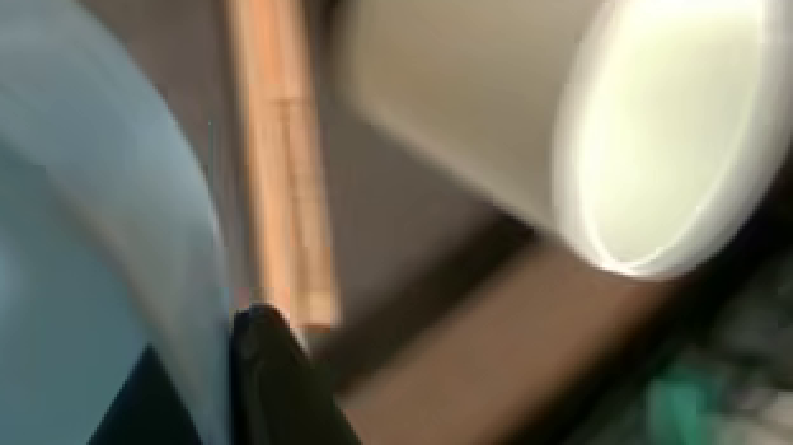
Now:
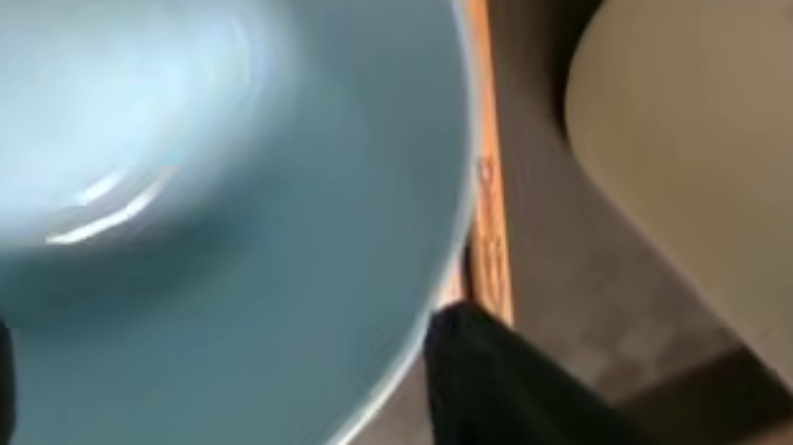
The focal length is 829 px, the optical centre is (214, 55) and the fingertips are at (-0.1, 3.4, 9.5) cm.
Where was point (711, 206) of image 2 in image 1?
[452, 91]
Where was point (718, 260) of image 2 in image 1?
[461, 129]
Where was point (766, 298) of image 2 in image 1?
[487, 143]
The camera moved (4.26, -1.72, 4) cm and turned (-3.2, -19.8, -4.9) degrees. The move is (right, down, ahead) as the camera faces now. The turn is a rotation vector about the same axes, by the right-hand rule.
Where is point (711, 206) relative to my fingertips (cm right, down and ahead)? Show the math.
Same point in image 1: (452, 91)
Lens distortion: small
Corrected for the turn = (452, 91) rotated by (3.2, 19.8, 4.9) degrees = (808, 84)
Shift in y = 84 - 206 = -122 px
Pixels from centre = 84 - 55 = 29 px
Depth = (focal length * move down - pixels from centre * move ahead) / shift = (829 * (-1.72) - 29 * 4) / (-122) = (-1425.88 - 116) / (-122) = -1541.88 / (-122) = 12.6 cm
Right of the camera = (x - centre x) * depth / focal length = (711 - 214) * 12.6 / 829 = 7.6 cm
Down from the camera = (y - centre y) * depth / focal length = (206 - 55) * 12.6 / 829 = 2.3 cm
From the fingertips = (right, down, depth) - fingertips = (7.6, 2.3, 12.6) - (-0.1, 3.4, 9.5) = (7.7, -1.1, 3.1) cm
Between the fingers? no
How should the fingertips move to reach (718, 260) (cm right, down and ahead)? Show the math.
Same point in image 1: (461, 129)
Lens distortion: small
Corrected for the turn = (461, 129) rotated by (3.2, 19.8, 4.9) degrees = (815, 130)
Shift in y = 130 - 260 = -130 px
Pixels from centre = 130 - 55 = 75 px
Depth = (focal length * move down - pixels from centre * move ahead) / shift = (829 * (-1.72) - 75 * 4) / (-130) = (-1425.88 - 300) / (-130) = -1725.88 / (-130) = 13.3 cm
Right of the camera = (x - centre x) * depth / focal length = (718 - 214) * 13.3 / 829 = 8.1 cm
Down from the camera = (y - centre y) * depth / focal length = (260 - 55) * 13.3 / 829 = 3.3 cm
From the fingertips = (right, down, depth) - fingertips = (8.1, 3.3, 13.3) - (-0.1, 3.4, 9.5) = (8.2, -0.1, 3.8) cm
Between the fingers? no
